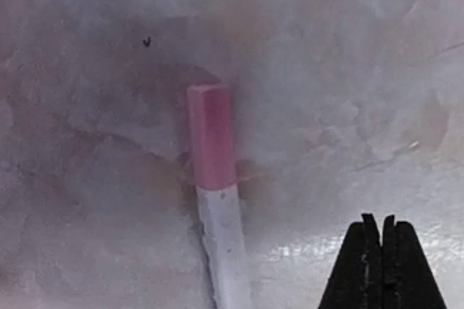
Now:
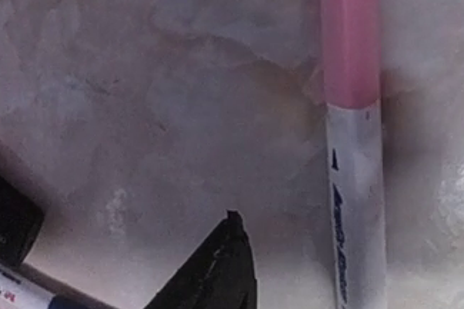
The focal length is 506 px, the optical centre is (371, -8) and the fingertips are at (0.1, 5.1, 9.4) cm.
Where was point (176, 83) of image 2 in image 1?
[86, 169]
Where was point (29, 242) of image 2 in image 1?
out of view
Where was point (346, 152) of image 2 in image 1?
[211, 224]
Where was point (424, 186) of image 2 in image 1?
[279, 249]
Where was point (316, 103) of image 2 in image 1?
[190, 186]
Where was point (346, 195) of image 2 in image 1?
[212, 257]
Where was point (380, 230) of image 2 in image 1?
[245, 283]
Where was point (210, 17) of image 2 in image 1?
[110, 120]
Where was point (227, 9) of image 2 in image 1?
[123, 114]
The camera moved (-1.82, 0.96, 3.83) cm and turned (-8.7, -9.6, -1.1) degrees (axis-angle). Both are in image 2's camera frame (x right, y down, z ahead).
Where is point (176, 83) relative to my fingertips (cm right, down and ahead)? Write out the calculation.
Match in image 1: (86, 169)
Lens distortion: too large to triangulate
Estimated depth: about 11.4 cm
Right of the camera: about -4.7 cm
Down from the camera: about 2.2 cm
Offset = (right, down, depth) - fingertips = (-4.7, 2.2, 11.4) - (0.1, 5.1, 9.4) = (-4.8, -2.9, 2.0) cm
Would closing now pinch that exact spot? no
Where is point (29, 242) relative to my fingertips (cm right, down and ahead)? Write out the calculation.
Match in image 1: out of view, so can't triangulate
Estimated depth: about 10.5 cm
Right of the camera: about -9.4 cm
Down from the camera: about 6.9 cm
Offset = (right, down, depth) - fingertips = (-9.4, 6.9, 10.5) - (0.1, 5.1, 9.4) = (-9.5, 1.8, 1.1) cm
Would closing now pinch that exact spot? no
